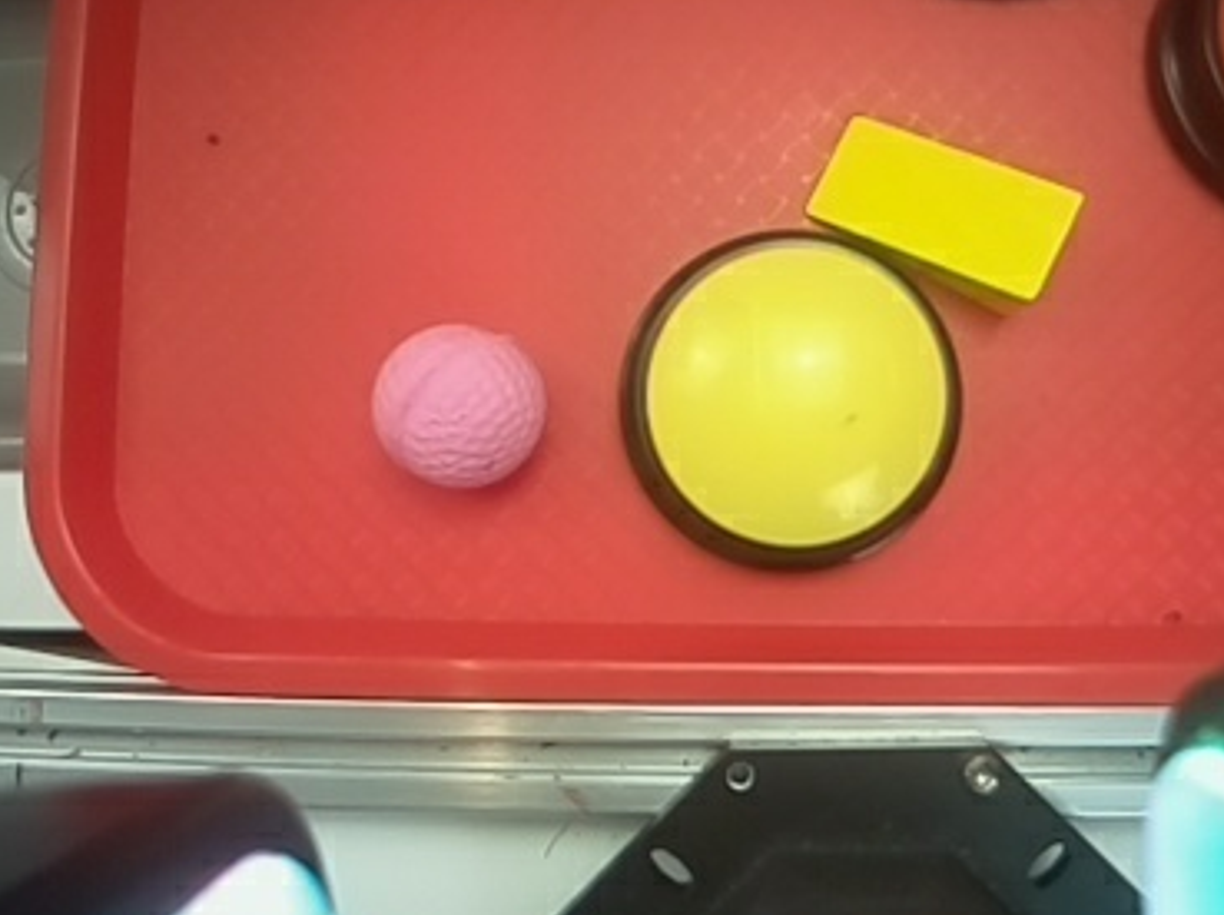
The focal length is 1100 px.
Q1. Real size question: the yellow button at pixel (787, 396) or the small pink dimpled ball at pixel (456, 402), which is bigger?
A1. The yellow button

Q2. In this photo, with respect to the small pink dimpled ball at pixel (456, 402), does the yellow button at pixel (787, 396) appear left or right?
A2. Right

Q3. Along the camera's axes, how far is it from the yellow flat block at pixel (947, 203) to the yellow button at pixel (787, 396) in each of left/right, up/down and forward/back?
A3. 4.2 centimeters to the left; 5.1 centimeters down; 2.6 centimeters back

Q4. Quick check: is the yellow flat block at pixel (947, 203) narrow enough for fingers that open to 1.6 centimeters? Yes or no?
A4. No

Q5. Relative to the photo, should the small pink dimpled ball at pixel (456, 402) be pushed down or up so it arrives at the yellow flat block at pixel (947, 203)?
A5. Up

